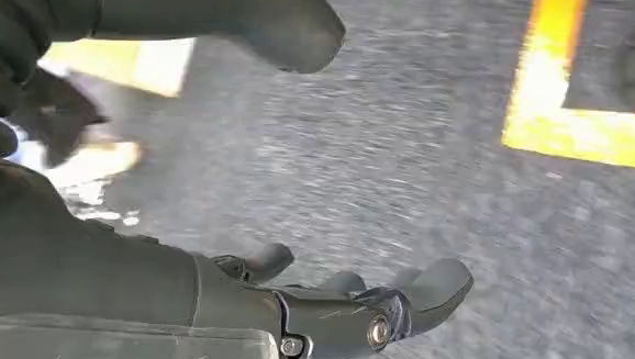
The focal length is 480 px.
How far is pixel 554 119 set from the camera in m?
0.589

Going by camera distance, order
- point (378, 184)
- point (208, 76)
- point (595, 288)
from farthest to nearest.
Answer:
1. point (208, 76)
2. point (378, 184)
3. point (595, 288)

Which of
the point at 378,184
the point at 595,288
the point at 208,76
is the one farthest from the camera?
the point at 208,76

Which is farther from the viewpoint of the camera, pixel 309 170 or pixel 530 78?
pixel 309 170

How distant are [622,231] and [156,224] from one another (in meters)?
1.064

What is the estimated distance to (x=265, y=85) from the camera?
1.043 metres

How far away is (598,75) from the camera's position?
558 millimetres

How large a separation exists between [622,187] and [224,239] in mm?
769

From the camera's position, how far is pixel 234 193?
1.052m

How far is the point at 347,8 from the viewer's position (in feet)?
2.942

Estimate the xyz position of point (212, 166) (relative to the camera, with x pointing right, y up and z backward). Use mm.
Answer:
(-244, 32, -1130)

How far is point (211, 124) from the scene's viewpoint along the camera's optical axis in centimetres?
116.8

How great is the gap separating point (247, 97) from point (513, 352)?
0.753m

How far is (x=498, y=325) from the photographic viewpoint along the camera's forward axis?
60.2 centimetres

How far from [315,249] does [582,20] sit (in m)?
0.546

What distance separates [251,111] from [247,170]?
5.34 inches

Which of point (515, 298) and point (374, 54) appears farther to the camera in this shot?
point (374, 54)

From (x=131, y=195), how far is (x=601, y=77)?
4.017ft

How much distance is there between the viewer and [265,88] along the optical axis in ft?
3.416

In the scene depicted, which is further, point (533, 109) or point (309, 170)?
point (309, 170)

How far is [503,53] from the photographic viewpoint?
65.3 centimetres

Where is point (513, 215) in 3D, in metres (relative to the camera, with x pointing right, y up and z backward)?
(0.256, -0.047, -0.609)

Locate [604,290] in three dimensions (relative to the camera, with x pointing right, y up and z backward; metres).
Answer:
(0.324, -0.125, -0.522)
